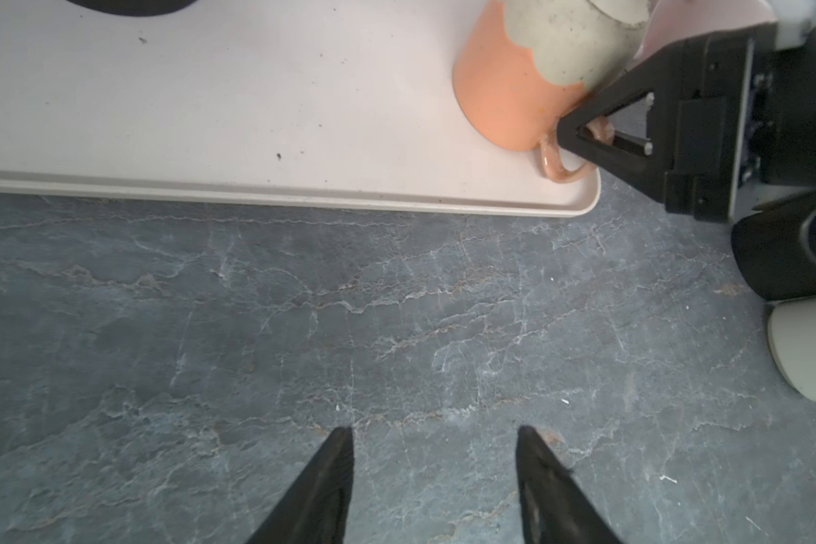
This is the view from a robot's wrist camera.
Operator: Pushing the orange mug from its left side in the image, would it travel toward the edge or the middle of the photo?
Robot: the edge
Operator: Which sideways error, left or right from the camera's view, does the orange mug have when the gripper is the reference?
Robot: right
